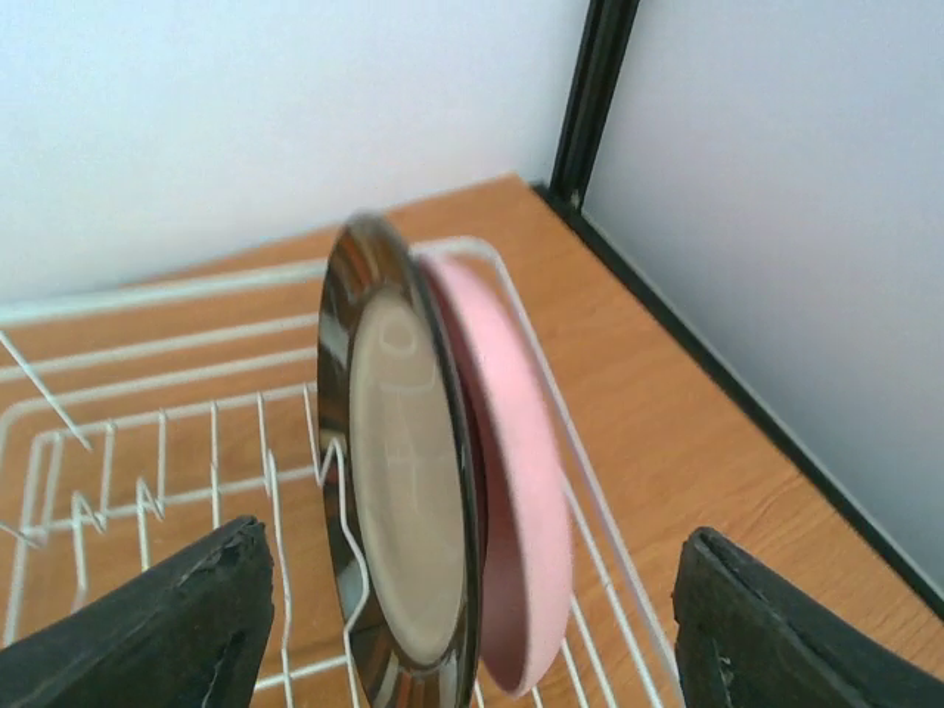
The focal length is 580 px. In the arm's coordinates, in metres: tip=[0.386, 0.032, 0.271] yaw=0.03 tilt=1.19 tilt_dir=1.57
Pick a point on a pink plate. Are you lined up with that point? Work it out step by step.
Pink plate: pixel (528, 561)
Going straight down, the gripper lands at: (463, 679)
Offset right in the picture ≈ 0.019 m
Offset up in the picture ≈ 0.028 m
Picture right, in the arm's axes = (cos(yaw), sin(yaw)) = (cos(0.03), sin(0.03)) = (1.000, 0.030)
Picture up, in the arm's axes = (-sin(yaw), cos(yaw)) = (-0.030, 1.000)
Move = offset right * picture right + offset up * picture up = 0.019 * (1.000, 0.030) + 0.028 * (-0.030, 1.000) = (0.018, 0.029) m
Target = tip + move = (0.386, 0.032) + (0.018, 0.029) = (0.404, 0.061) m
Length of the move = sqrt(0.018^2 + 0.029^2) = 0.034 m
Lined up (within 0.02 m)? 0.034 >= 0.02, so no
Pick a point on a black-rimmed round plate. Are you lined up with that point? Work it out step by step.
Black-rimmed round plate: pixel (391, 409)
Going straight down, the gripper lands at: (463, 679)
Offset right in the picture ≈ -0.036 m
Offset up in the picture ≈ 0.127 m
Picture right, in the arm's axes = (cos(yaw), sin(yaw)) = (cos(0.03), sin(0.03)) = (1.000, 0.030)
Picture up, in the arm's axes = (-sin(yaw), cos(yaw)) = (-0.030, 1.000)
Move = offset right * picture right + offset up * picture up = -0.036 * (1.000, 0.030) + 0.127 * (-0.030, 1.000) = (-0.040, 0.126) m
Target = tip + move = (0.386, 0.032) + (-0.040, 0.126) = (0.346, 0.158) m
Length of the move = sqrt((-0.040)^2 + 0.126^2) = 0.132 m
Lined up (within 0.02 m)? 0.132 >= 0.02, so no
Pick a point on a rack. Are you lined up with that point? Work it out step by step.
Rack: pixel (64, 438)
Going straight down, the gripper lands at: (463, 679)
Offset right in the picture ≈ -0.264 m
Offset up in the picture ≈ 0.163 m
Picture right, in the arm's axes = (cos(yaw), sin(yaw)) = (cos(0.03), sin(0.03)) = (1.000, 0.030)
Picture up, in the arm's axes = (-sin(yaw), cos(yaw)) = (-0.030, 1.000)
Move = offset right * picture right + offset up * picture up = -0.264 * (1.000, 0.030) + 0.163 * (-0.030, 1.000) = (-0.269, 0.155) m
Target = tip + move = (0.386, 0.032) + (-0.269, 0.155) = (0.117, 0.187) m
Length of the move = sqrt((-0.269)^2 + 0.155^2) = 0.310 m
Lined up (within 0.02 m)? 0.310 >= 0.02, so no
